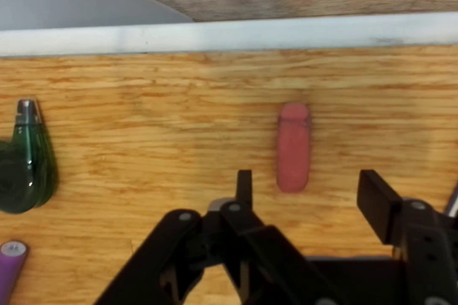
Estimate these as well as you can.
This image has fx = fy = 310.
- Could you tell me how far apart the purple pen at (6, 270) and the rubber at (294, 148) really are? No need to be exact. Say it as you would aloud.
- Twenty-five centimetres
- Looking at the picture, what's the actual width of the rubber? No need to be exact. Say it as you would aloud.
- Two centimetres
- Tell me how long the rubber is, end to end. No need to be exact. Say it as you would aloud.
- Six centimetres
